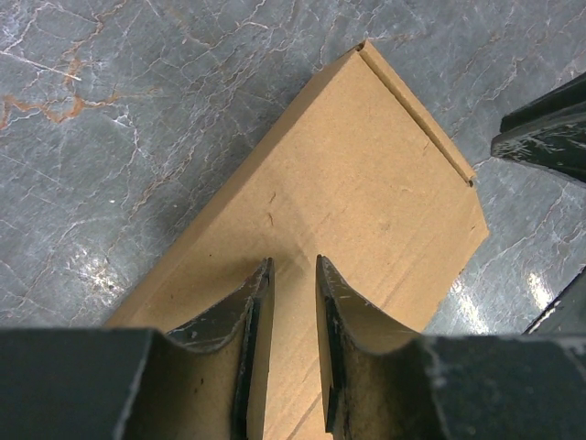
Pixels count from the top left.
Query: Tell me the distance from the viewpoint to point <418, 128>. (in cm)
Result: 17.1 cm
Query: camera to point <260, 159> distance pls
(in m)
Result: 0.150 m
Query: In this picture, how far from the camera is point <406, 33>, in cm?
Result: 22.4 cm
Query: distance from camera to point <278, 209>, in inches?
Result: 5.9 in
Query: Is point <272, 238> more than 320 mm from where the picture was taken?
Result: No
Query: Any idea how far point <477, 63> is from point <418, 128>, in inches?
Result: 4.7 in
